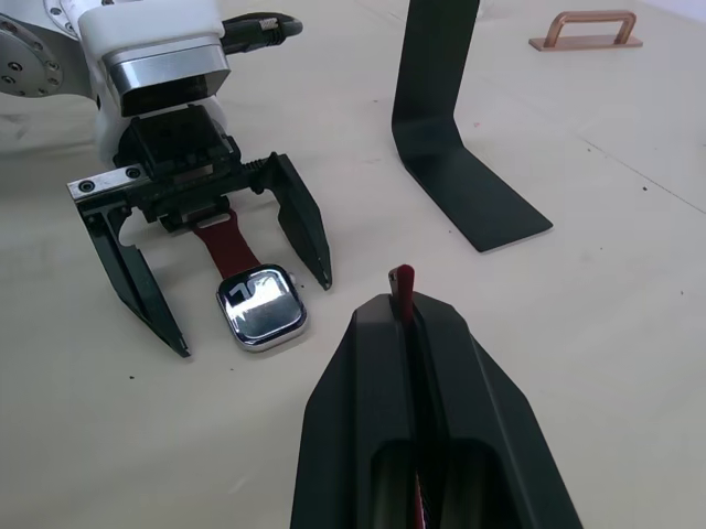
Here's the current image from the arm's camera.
Of the maroon strap @ 403,284 and the spot at 423,211, the one with the larger depth is the spot at 423,211.
Between the spot at 233,276 and the spot at 200,86, the lens is nearest to the spot at 200,86.
The additional distance from the camera to the spot at 568,252, beyond the spot at 157,160, is 0.06m.
Of the spot at 233,189 and the spot at 275,322, the one sitting further away is the spot at 233,189.
Straight-line distance, the spot at 233,276 to the maroon strap @ 403,284: 0.15m.
The real-world distance between the spot at 200,86 and the spot at 157,160 is approximately 0.04m.
